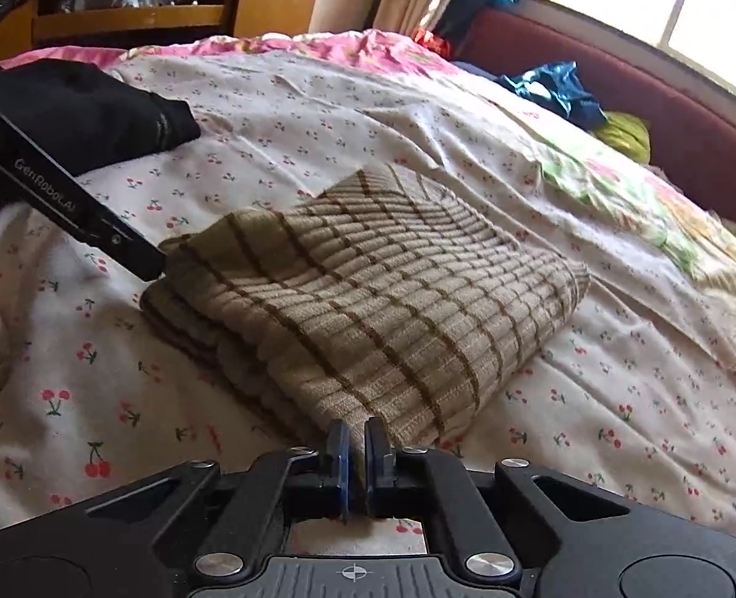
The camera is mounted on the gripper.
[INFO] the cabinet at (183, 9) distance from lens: 109.0 cm
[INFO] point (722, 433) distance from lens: 30.0 cm
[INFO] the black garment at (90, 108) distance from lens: 32.6 cm
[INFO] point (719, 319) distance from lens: 46.3 cm
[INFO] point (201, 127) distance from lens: 42.0 cm
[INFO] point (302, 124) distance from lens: 46.7 cm
